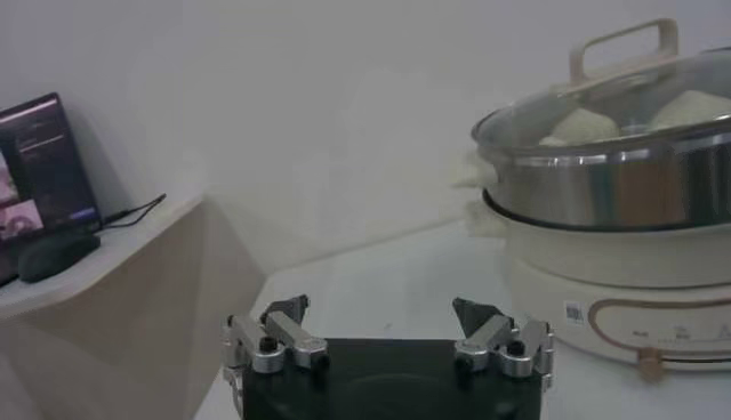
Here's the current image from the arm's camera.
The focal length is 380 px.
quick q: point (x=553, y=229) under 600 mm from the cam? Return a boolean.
True

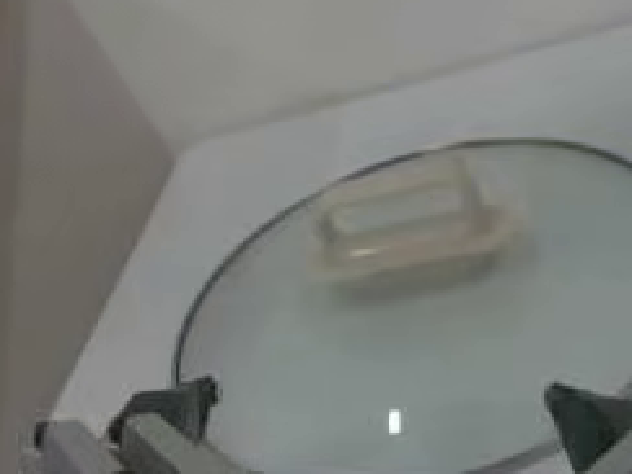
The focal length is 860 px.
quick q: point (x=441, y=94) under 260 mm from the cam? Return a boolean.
False

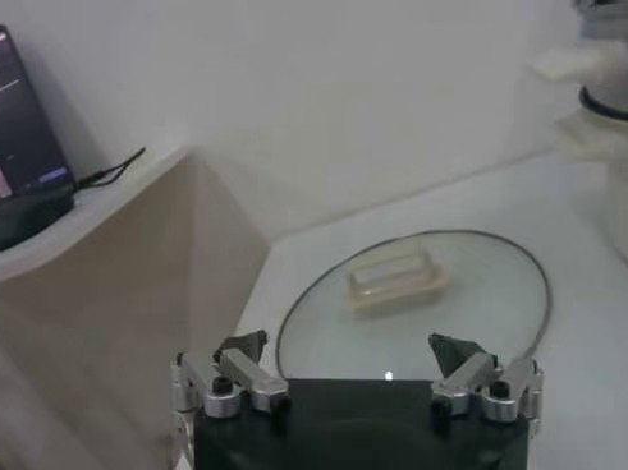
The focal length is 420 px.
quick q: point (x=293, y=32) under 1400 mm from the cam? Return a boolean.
True

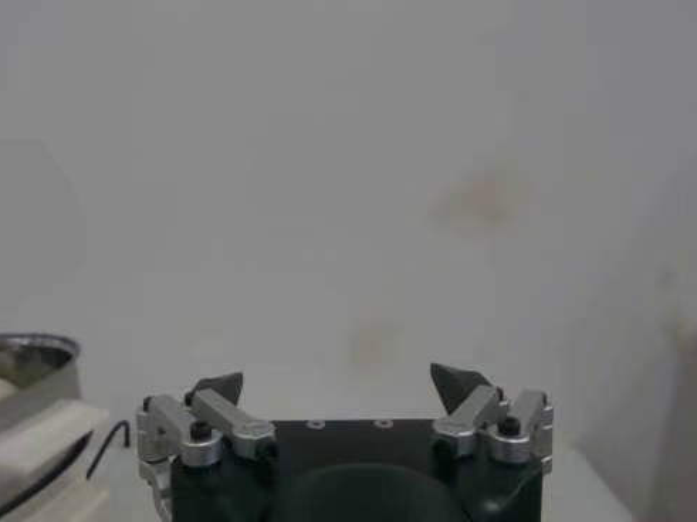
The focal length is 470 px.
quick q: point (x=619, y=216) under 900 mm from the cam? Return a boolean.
True

